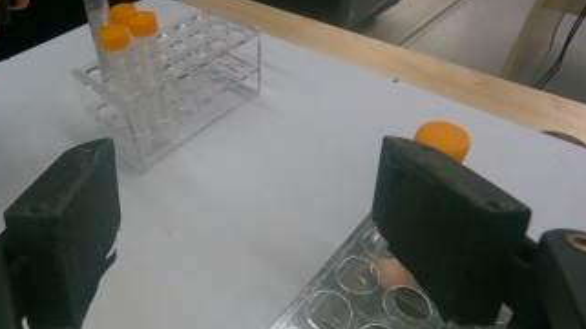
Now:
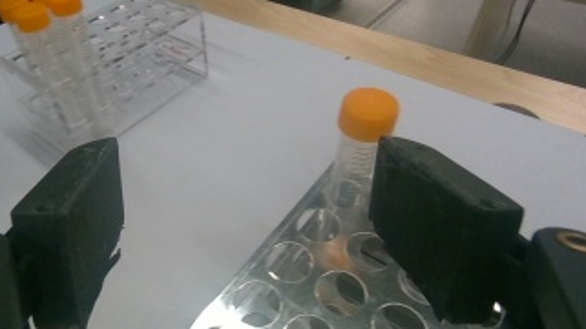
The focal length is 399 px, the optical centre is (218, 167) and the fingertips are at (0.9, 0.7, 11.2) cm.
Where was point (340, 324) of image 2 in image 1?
out of view
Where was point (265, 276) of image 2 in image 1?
[336, 288]
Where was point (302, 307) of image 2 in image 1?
[371, 317]
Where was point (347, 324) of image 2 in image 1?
out of view
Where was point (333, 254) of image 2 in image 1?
[395, 272]
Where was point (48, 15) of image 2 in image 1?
[128, 36]
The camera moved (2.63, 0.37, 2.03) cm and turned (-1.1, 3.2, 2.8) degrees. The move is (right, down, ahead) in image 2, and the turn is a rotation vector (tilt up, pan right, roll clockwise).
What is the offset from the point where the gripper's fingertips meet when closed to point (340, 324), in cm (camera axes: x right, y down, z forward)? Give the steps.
Same point in image 1: out of view, so can't triangulate
Depth ≈ 14.6 cm
Right of the camera = (x − centre x) × depth ÷ focal length = (340 − 218) × 14.6 ÷ 399 = 4.5 cm
Down from the camera = (y − centre y) × depth ÷ focal length = (324 − 167) × 14.6 ÷ 399 = 5.7 cm
Offset = (right, down, depth) − fingertips = (4.5, 5.7, 14.6) − (0.9, 0.7, 11.2) = (3.6, 5.0, 3.4) cm
If I closed now, would that point be between the fingertips? no
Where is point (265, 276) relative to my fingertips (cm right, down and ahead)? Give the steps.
Same point in image 1: (336, 288)
Lens distortion: small
With the camera's turn undone = (336, 288) rotated by (1.1, -3.2, -2.8) degrees = (317, 273)
Parallax in x = 317 − 265 = 52 px
Pixels from centre = 317 − 218 = 99 px
Depth = (focal length × move right − pixels from centre × move ahead) ÷ parallax = (399 × 2.63 − 99 × 2.03) ÷ 52 = (1049.37 − 200.97) ÷ 52 = 848.4 ÷ 52 = 16.3 cm
Right of the camera = (x − centre x) × depth ÷ focal length = (265 − 218) × 16.3 ÷ 399 = 1.9 cm
Down from the camera = (y − centre y) × depth ÷ focal length = (276 − 167) × 16.3 ÷ 399 = 4.5 cm
Offset = (right, down, depth) − fingertips = (1.9, 4.5, 16.3) − (0.9, 0.7, 11.2) = (1.0, 3.8, 5.1) cm
If I closed now, would that point be between the fingertips? no
